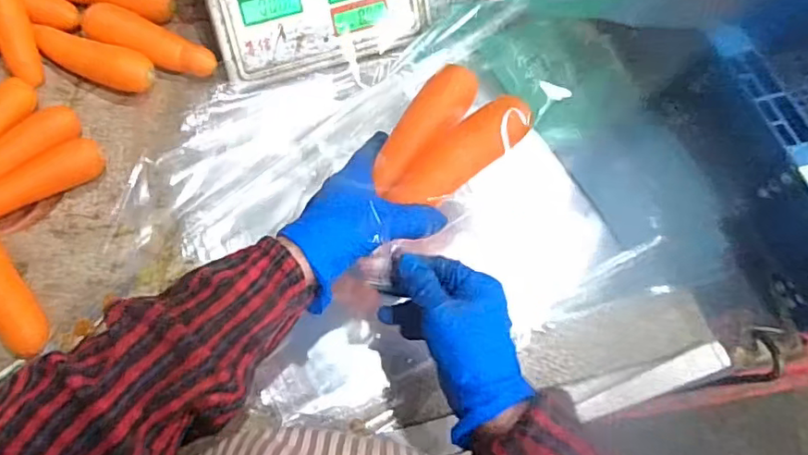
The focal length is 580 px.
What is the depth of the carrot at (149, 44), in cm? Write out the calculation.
Opposite edges: (82, 12), (214, 72)
Physical span ≈ 14.6 cm
Apparent span = √((214 - 82)² + (72 - 12)²) = 145 px
Depth = focal length · physical span / apparent span = 580 · 14.6 / 145 = 58.4 cm
